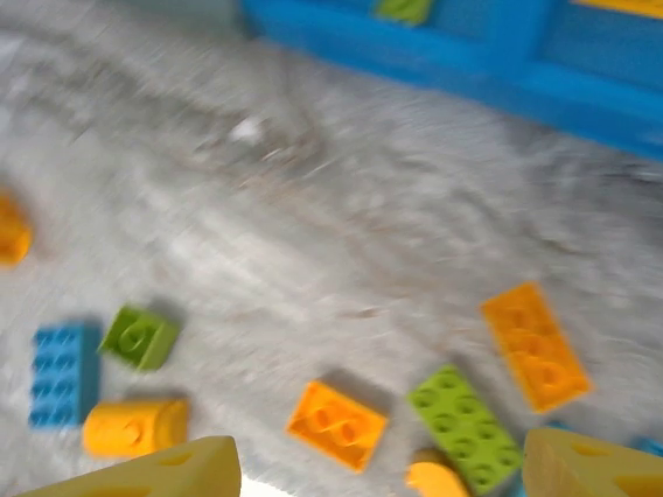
**Question:** Teleop check — nudging the hand 7.3 centimeters forward, would it still be short of the small green brick at (x=465, y=428)?
**Answer:** yes

**Question:** Which way should the end effector shift to line up with the blue brick at (x=65, y=361), left or right?
**Answer:** left

**Question:** Estimate how far the orange lego at (x=549, y=372) sits to the left or right of the gripper tips. [centimetres] Leave out the unit. Use signs: + is right.
**Answer:** 9

**Question:** How much does the wrist need to advance for the fingertips to be even with the orange lego at (x=549, y=372) in centimetres? Leave out the unit.
**Answer:** 12

**Question:** Is the small green brick at (x=465, y=428) on the gripper's right or left side?
**Answer:** right

**Question:** Give me the depth of the blue brick at (x=65, y=361). [centimetres] Leave out the unit.
**Answer:** 28

